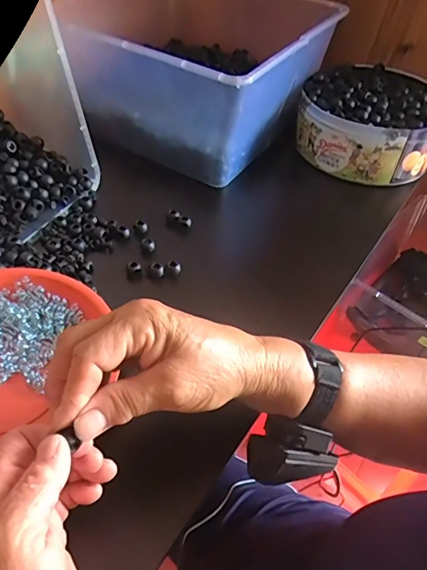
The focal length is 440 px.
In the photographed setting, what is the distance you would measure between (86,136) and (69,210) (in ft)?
0.280

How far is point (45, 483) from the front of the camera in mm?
208

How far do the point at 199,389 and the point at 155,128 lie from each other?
399mm

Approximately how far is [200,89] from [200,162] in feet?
0.317

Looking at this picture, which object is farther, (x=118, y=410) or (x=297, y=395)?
(x=297, y=395)

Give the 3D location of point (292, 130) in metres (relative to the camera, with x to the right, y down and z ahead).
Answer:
(0.108, -0.211, 0.630)

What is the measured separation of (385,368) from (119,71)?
43.1 cm

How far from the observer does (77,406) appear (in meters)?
0.234

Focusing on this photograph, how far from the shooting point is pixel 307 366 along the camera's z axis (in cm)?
29.7

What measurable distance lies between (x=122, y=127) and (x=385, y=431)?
46.8 cm

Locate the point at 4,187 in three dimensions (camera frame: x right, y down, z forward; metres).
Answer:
(-0.228, -0.105, 0.482)

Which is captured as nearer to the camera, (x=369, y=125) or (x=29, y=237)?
(x=29, y=237)

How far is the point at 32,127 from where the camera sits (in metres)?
0.558

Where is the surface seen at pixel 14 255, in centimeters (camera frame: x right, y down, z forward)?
(-20.1, -3.0, 44.2)

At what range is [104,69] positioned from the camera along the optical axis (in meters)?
0.529

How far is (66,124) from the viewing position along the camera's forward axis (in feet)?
1.772

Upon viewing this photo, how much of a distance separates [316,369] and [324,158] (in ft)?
1.247

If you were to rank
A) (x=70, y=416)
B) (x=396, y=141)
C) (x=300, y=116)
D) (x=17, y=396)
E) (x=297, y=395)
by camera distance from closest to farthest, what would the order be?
(x=70, y=416) → (x=297, y=395) → (x=17, y=396) → (x=396, y=141) → (x=300, y=116)

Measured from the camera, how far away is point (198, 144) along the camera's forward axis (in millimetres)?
539

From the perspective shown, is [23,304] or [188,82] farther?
[188,82]

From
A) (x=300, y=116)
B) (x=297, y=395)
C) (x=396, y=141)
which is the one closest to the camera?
(x=297, y=395)

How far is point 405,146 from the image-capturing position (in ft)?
1.855

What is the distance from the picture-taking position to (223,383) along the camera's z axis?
0.260m
